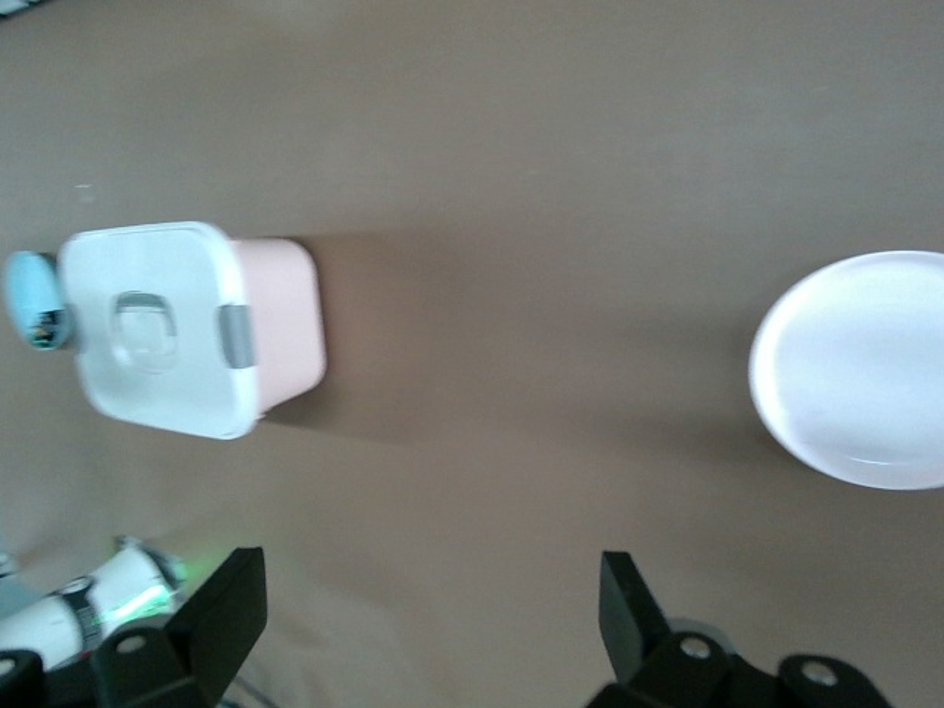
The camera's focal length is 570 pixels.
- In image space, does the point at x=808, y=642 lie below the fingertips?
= yes
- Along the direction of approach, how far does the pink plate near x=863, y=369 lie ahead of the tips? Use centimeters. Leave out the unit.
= 28.5
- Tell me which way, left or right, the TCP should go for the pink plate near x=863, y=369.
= right
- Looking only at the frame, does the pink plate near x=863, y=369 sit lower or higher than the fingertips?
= higher
